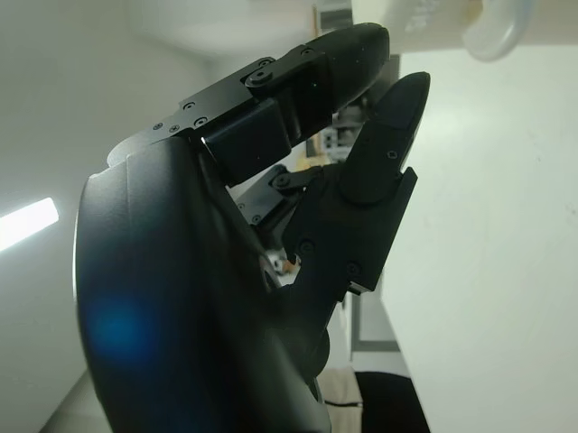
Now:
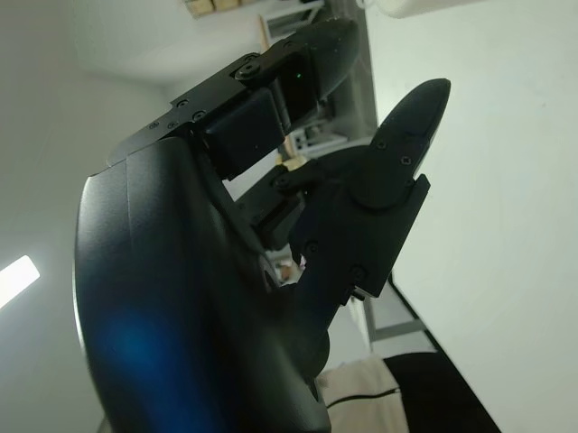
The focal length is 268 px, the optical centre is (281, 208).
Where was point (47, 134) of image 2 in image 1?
[90, 89]
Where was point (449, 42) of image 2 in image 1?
[466, 75]
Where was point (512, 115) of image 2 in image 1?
[507, 162]
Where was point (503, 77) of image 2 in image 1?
[507, 121]
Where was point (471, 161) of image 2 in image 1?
[464, 198]
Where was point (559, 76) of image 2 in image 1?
[557, 132]
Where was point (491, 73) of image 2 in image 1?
[497, 115]
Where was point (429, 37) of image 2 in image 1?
[450, 65]
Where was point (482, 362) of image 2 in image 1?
[439, 398]
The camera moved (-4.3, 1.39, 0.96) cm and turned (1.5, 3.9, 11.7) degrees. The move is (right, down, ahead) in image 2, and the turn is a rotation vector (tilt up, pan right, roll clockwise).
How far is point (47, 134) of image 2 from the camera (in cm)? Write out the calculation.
Match in image 1: (90, 89)
Lens distortion: small
Corrected for the turn = (90, 89) rotated by (-1.5, -3.9, -11.7) degrees = (42, 136)
Shift in x = 42 − 47 = -5 px, too small to triangulate
Depth ≈ 263.7 cm
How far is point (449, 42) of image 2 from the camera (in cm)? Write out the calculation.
Match in image 1: (466, 75)
Lens distortion: small
Corrected for the turn = (466, 75) rotated by (-1.5, -3.9, -11.7) degrees = (410, 58)
Shift in x = 410 − 449 = -39 px
Pixels from centre = 410 − 281 = 129 px
Depth = (focal length × move right − pixels from centre × move ahead) / shift = (268 × (-4.3) − 129 × 0.96) / (-39) = (-1152.4 − 123.84) / (-39) = -1276.24 / (-39) = 32.7 cm
